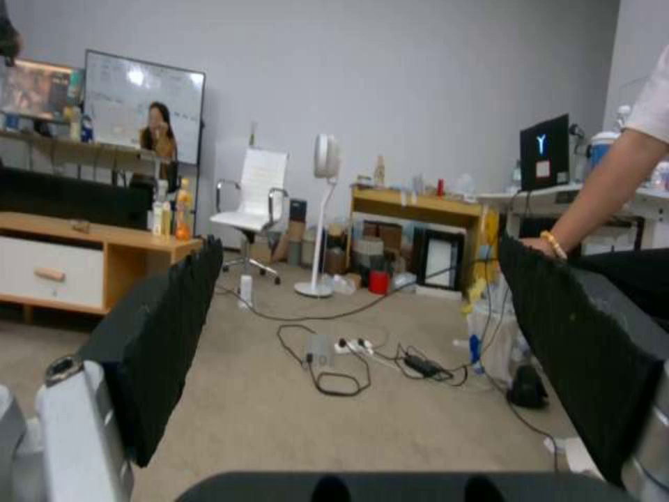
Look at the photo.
<question>Distance between the spot at pixel column 286, row 226 and the spot at pixel column 458, row 28 please
[meters] No need to be exact. Answer in JSON.</question>
<answer>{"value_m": 3.0}</answer>
<question>How far away from the viewer does the spot at pixel column 286, row 226 sit? [meters] No need to be exact. Answer in JSON.</question>
<answer>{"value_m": 4.3}</answer>
<question>The spot at pixel column 60, row 189 and the spot at pixel column 553, row 40: which one is nearer to the camera? Answer in JSON.</question>
<answer>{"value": "spot at pixel column 60, row 189"}</answer>
<question>I'd like the distance from the camera to the spot at pixel column 280, row 64. [meters] No need to be exact. Answer in JSON.</question>
<answer>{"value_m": 4.4}</answer>
<question>What's the depth of the spot at pixel column 444, row 261 in this frame? [meters] No need to be exact. Answer in JSON.</question>
<answer>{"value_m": 3.6}</answer>
